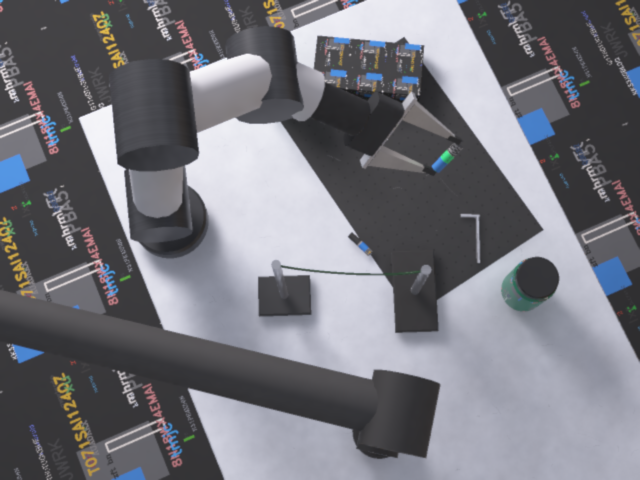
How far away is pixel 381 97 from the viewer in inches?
50.85

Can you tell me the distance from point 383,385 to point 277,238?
0.712 m

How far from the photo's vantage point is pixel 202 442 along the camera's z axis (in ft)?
6.996

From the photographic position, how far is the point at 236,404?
146.2 centimetres

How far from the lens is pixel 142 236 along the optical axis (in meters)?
1.386

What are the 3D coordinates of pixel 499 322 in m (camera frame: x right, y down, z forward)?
(0.273, 0.125, 1.485)

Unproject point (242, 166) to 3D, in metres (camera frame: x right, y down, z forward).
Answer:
(-0.122, -0.116, 1.541)

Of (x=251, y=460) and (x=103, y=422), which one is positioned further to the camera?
(x=103, y=422)

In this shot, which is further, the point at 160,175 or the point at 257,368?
the point at 160,175

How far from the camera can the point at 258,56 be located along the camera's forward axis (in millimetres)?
1205

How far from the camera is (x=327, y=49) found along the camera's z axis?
154.0 centimetres

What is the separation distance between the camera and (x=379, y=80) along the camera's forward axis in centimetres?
152.8

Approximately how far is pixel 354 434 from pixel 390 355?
135mm

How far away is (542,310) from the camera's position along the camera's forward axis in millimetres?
1488

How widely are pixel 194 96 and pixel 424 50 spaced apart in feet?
1.995

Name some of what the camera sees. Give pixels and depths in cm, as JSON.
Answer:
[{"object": "jar", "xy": [530, 284], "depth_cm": 137.7}, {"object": "box", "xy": [370, 66], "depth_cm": 153.4}]

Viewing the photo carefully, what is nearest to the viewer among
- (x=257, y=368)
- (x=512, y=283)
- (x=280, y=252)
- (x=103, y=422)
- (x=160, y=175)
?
(x=257, y=368)

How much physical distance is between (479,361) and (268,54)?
1.894ft
